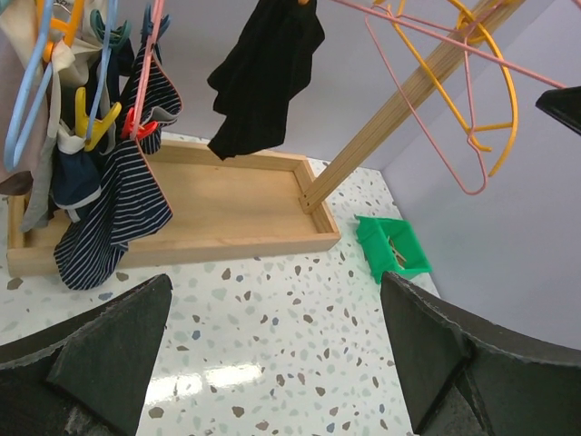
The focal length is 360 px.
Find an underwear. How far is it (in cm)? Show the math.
Location: (263, 78)
Opposite edges: (224, 60), (298, 92)
Span in the image = √((298 - 224)² + (92 - 60)²) = 81 px
True span ≈ 10.8 cm
Depth = focal length · true span / span in the image = 360 · 10.8 / 81 = 48.0 cm
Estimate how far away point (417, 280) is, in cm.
91.1
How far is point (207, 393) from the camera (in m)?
0.513
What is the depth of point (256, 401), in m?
0.541
